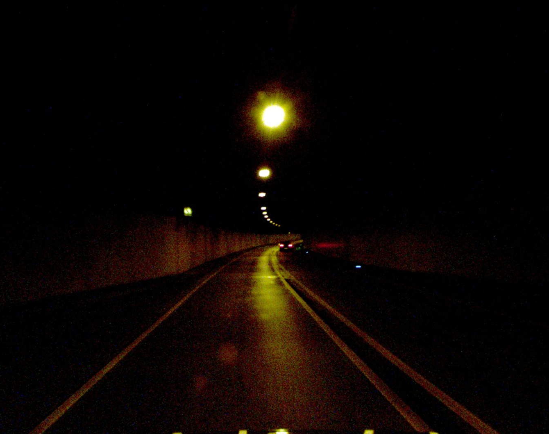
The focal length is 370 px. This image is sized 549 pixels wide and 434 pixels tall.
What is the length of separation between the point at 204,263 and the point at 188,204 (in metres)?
6.21

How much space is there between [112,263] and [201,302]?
11.9 ft

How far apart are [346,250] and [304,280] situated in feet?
39.5

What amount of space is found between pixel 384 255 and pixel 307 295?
8.74 meters

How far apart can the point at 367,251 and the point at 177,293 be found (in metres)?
12.4

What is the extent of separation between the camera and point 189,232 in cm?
1914

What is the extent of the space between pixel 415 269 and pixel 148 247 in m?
10.7

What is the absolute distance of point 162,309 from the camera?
30.5 ft

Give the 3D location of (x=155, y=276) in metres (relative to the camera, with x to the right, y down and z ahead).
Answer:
(-4.71, 2.33, 14.35)

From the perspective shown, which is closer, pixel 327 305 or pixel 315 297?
pixel 327 305

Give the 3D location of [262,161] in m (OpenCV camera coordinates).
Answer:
(-0.49, -2.23, 15.32)

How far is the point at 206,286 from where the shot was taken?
45.9 feet

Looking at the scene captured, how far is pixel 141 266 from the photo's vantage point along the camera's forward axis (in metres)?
13.4

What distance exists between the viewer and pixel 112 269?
1172 centimetres

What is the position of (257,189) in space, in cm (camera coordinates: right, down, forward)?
(-108, -179, 2466)

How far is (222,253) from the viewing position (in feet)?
112

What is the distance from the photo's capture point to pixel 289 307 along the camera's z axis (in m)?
8.89

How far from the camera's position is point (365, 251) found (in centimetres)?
2147

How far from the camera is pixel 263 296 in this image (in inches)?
418
